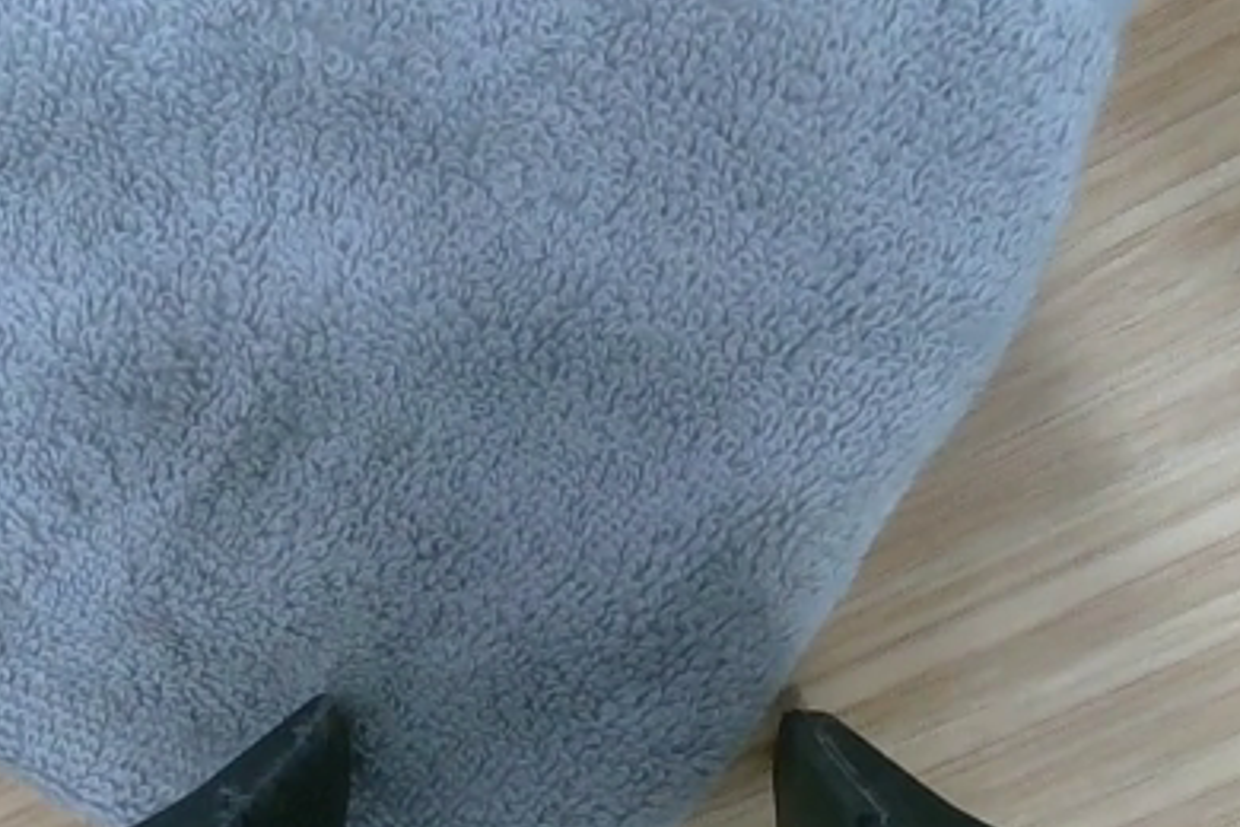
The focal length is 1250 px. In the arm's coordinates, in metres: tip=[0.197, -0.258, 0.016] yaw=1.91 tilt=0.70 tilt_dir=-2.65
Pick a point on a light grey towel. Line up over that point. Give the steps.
Light grey towel: at (192, 278)
Going straight down, the gripper lands at: (572, 741)
Offset right in the picture ≈ -0.040 m
Offset up in the picture ≈ 0.054 m
Picture right, in the arm's axes = (cos(yaw), sin(yaw)) = (cos(1.91), sin(1.91)) = (-0.333, 0.943)
Picture up, in the arm's axes = (-sin(yaw), cos(yaw)) = (-0.943, -0.333)
Move = offset right * picture right + offset up * picture up = -0.040 * (-0.333, 0.943) + 0.054 * (-0.943, -0.333) = (-0.038, -0.056) m
New position = tip + move = (0.197, -0.258) + (-0.038, -0.056) = (0.159, -0.314) m
Length of the move = sqrt((-0.038)^2 + (-0.056)^2) = 0.068 m
Lined up to begin with (within 0.02 m)? 0.068 >= 0.02, so no
